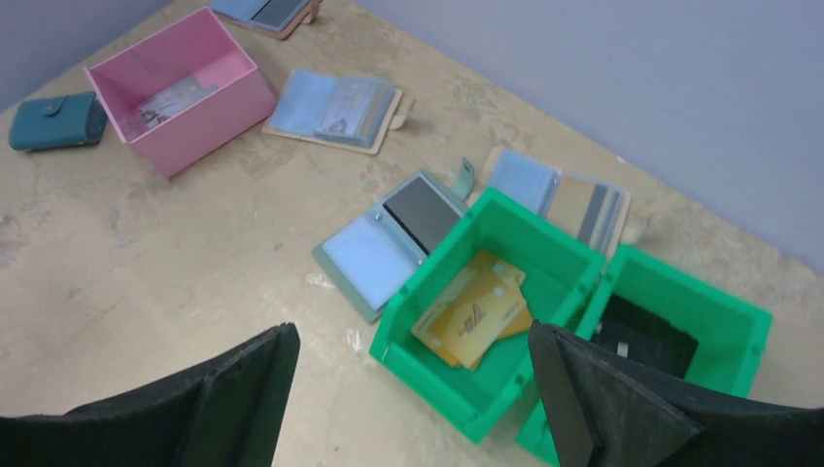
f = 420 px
- how big is the card holder at x=338, y=112 lengthwise
- 0.163m
- Tell me the distance from the viewpoint to the dark teal wallet at x=58, y=122.
- 0.543m
- Could you estimate how far the card holder at x=338, y=112 is from the camera?
- 0.521m
- Let me know the depth of the pink bin at x=192, y=49.
- 0.565m
- Give an estimate of the distance between the pink bin at x=192, y=49 and the card holder at x=338, y=112.
- 0.234m
